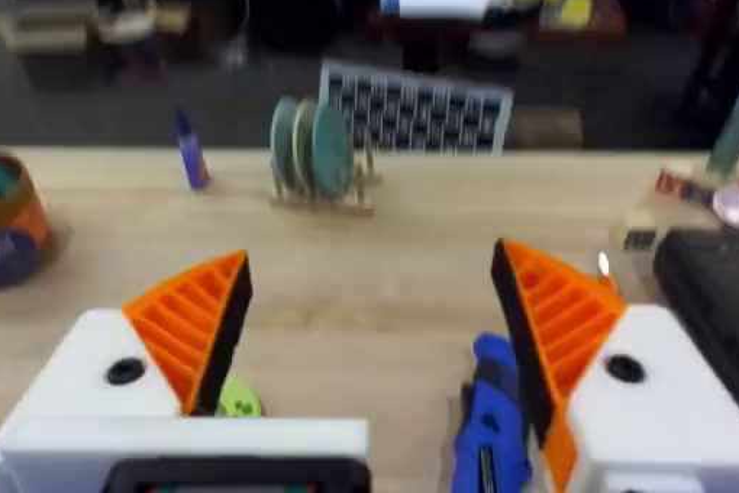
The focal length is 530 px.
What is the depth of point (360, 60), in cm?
329.1
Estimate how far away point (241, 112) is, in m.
2.859
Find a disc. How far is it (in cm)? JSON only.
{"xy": [332, 158], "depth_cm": 60.7}
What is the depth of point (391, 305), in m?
0.533
